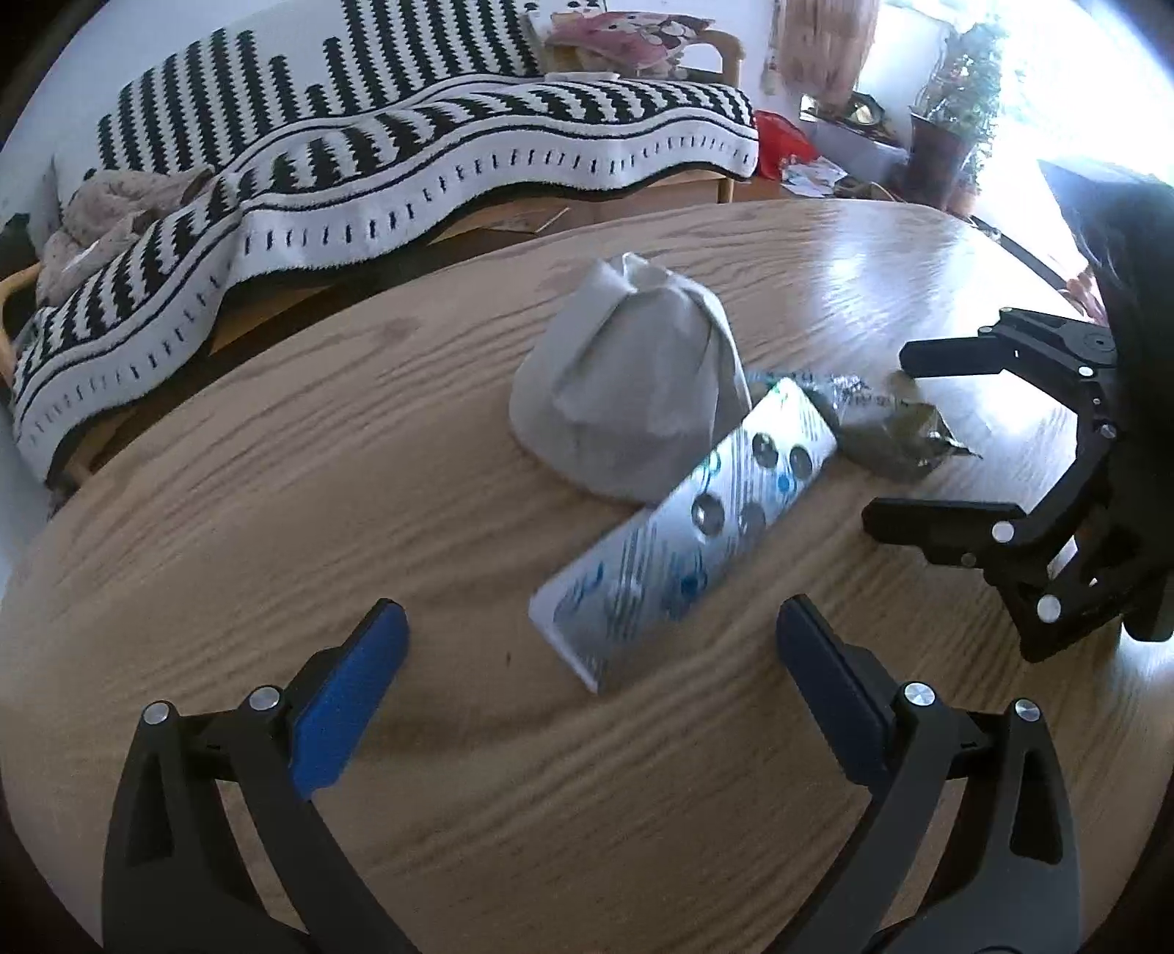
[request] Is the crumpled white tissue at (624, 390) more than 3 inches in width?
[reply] no
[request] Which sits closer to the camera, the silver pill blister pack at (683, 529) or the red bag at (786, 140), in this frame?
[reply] silver pill blister pack
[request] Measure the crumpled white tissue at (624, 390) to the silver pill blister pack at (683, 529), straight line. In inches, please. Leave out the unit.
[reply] 1.5
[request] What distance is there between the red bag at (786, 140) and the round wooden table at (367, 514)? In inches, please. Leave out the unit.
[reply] 94.0
